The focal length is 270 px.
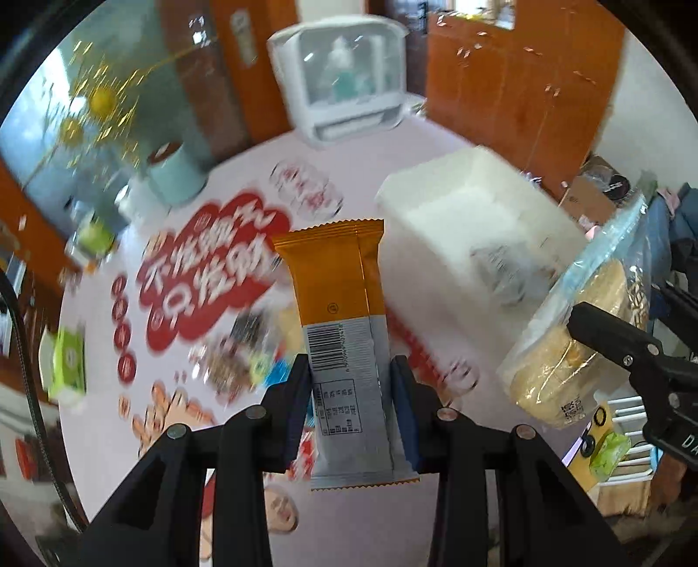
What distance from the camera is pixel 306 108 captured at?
0.435 meters

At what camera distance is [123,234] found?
49.8 centimetres

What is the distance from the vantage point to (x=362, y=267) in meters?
0.111

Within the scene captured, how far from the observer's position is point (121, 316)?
14.83 inches

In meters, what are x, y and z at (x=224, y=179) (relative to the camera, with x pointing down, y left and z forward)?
(-0.266, 0.280, 0.528)

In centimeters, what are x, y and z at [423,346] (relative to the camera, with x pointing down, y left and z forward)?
(6.2, -9.4, 31.5)

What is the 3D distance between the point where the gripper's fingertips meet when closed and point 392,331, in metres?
0.206

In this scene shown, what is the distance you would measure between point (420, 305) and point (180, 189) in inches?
21.09

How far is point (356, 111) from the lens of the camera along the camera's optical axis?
469 millimetres

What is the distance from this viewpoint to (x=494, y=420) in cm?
26.0

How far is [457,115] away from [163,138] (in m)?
2.025

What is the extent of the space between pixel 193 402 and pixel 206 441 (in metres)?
0.302

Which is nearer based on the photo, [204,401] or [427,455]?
[427,455]

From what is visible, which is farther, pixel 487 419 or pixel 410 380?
pixel 487 419

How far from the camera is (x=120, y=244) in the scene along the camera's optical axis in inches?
18.91

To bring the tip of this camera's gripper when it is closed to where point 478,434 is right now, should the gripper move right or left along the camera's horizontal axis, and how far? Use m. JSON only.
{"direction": "right", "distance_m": 0.040}

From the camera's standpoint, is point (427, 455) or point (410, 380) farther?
point (410, 380)

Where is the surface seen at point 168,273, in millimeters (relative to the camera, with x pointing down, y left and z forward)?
(-40, 326, 410)

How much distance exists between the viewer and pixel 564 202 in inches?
43.29

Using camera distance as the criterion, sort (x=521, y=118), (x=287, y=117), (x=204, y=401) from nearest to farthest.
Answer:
1. (x=204, y=401)
2. (x=287, y=117)
3. (x=521, y=118)

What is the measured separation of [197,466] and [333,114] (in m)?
0.579

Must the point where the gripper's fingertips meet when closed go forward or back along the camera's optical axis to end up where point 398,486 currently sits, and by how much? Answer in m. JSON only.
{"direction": "forward", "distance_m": 0.108}

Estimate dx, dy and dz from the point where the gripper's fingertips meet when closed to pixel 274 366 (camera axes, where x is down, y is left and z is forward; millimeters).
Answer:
(47, 84, 164)

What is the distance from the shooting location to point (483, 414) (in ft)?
0.874

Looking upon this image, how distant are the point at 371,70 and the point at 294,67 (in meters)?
0.169

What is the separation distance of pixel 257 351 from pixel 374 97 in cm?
53.6

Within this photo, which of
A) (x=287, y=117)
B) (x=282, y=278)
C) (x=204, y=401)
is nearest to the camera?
(x=204, y=401)
